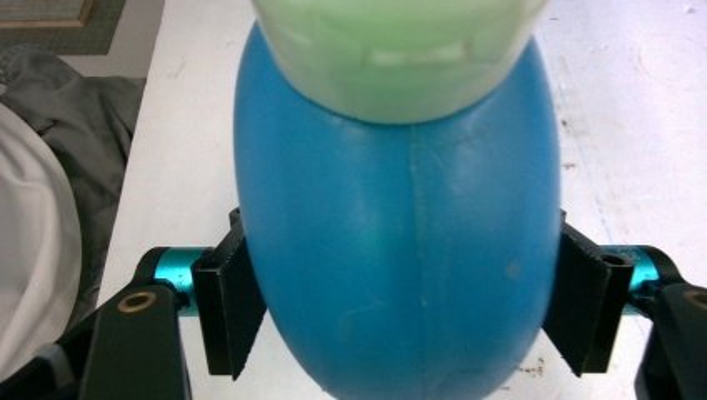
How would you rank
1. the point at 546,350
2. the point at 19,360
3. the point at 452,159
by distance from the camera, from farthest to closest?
1. the point at 19,360
2. the point at 546,350
3. the point at 452,159

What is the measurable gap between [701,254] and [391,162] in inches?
9.55

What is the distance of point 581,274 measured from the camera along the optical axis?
0.267ft

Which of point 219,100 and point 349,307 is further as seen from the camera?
point 219,100

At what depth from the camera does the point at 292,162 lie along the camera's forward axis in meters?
0.06

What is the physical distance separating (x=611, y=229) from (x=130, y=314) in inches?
9.50

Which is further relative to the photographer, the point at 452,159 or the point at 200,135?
the point at 200,135

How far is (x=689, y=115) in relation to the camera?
0.24m

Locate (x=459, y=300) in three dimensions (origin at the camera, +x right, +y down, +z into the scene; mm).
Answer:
(19, 18, 65)

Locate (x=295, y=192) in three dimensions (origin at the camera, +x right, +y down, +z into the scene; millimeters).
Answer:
(-10, -1, 62)

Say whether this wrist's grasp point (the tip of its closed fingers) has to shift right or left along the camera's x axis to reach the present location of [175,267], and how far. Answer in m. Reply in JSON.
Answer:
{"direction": "left", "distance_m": 0.049}

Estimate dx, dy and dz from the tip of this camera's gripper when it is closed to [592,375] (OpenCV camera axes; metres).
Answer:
(0.113, 0.083, 0.071)

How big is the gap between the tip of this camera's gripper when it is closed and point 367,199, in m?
0.05

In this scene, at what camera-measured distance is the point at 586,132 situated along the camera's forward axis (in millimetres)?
236

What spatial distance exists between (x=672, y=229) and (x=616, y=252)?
0.594 feet

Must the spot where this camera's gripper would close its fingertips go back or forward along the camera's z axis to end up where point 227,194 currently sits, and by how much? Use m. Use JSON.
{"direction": "forward", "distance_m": 0.120}

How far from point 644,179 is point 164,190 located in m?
0.30

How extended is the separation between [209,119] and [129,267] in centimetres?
11.0

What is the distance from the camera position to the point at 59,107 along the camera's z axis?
268 mm

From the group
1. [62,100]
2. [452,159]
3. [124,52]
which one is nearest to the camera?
[452,159]

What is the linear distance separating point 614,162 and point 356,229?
9.31 inches

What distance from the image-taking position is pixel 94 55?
1094 mm

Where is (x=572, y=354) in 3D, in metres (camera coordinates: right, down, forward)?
(0.051, 0.036, 0.084)

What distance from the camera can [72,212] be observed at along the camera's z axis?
26.2cm

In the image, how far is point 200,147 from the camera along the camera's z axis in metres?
0.25

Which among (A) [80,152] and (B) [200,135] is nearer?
(B) [200,135]

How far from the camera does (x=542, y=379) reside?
0.18 meters
